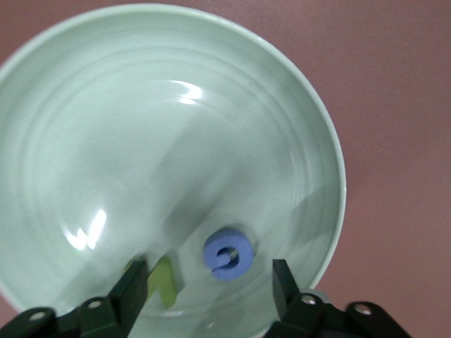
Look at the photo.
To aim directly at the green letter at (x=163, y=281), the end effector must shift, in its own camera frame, down.
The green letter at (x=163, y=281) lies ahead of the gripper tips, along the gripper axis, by 7mm.
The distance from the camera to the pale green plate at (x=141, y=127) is 155mm.
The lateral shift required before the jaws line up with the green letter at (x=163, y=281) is 29mm left.
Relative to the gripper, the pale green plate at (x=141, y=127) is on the left.
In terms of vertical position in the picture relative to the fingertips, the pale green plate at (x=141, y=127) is further up.
